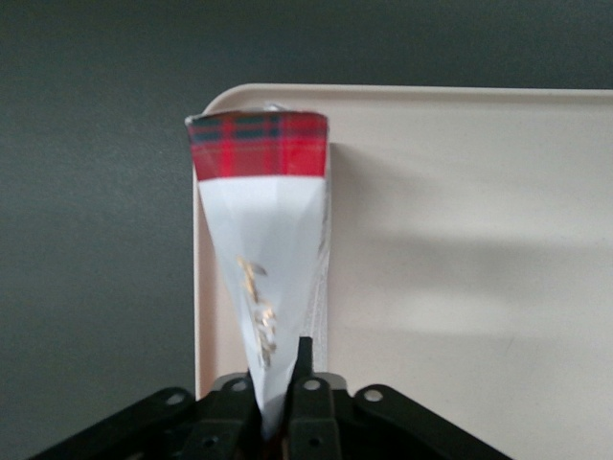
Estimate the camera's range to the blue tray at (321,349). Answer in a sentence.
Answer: There isn't a blue tray in this view.
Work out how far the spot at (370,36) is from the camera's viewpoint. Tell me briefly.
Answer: Around 0.206 metres.
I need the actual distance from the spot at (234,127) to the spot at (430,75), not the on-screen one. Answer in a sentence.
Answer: It's about 0.146 metres.
